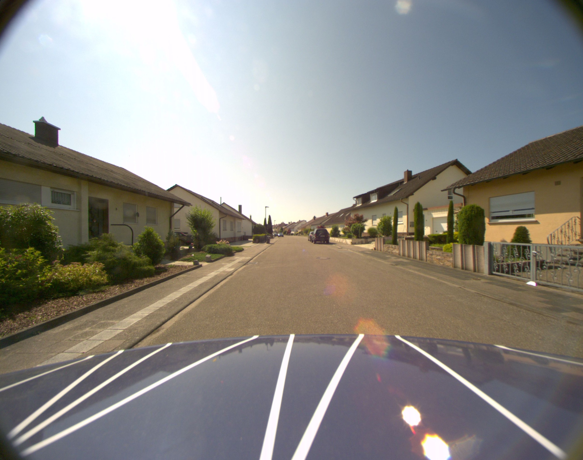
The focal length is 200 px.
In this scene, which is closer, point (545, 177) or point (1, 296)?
point (1, 296)

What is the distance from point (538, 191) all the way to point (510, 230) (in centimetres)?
197

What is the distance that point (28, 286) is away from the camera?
3931 mm

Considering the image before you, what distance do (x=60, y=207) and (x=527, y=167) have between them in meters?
19.1

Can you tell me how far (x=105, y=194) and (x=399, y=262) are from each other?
14915 mm

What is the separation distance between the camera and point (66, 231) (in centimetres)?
800

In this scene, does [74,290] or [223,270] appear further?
[223,270]

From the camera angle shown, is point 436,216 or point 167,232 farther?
point 436,216

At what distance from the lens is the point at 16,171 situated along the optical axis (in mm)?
6564

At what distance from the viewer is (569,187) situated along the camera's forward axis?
7876 mm

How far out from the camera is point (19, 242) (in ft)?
15.5

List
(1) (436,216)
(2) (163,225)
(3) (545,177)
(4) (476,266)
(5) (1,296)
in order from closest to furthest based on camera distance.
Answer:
(5) (1,296)
(4) (476,266)
(3) (545,177)
(2) (163,225)
(1) (436,216)

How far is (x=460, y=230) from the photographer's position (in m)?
8.69

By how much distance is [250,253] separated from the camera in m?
15.5

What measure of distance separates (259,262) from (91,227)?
811 cm

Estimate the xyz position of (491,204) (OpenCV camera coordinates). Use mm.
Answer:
(10282, -1421, 10576)

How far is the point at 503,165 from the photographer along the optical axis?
35.6 feet

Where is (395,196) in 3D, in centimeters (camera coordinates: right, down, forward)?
(1143, -400, 2286)

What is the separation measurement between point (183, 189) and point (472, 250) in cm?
2699

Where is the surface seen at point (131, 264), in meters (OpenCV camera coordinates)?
(-4.86, 0.96, 6.19)

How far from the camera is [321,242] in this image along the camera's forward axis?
25229 mm

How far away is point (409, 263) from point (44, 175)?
14755 millimetres

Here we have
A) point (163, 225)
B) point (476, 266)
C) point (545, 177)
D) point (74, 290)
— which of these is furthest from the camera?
point (163, 225)
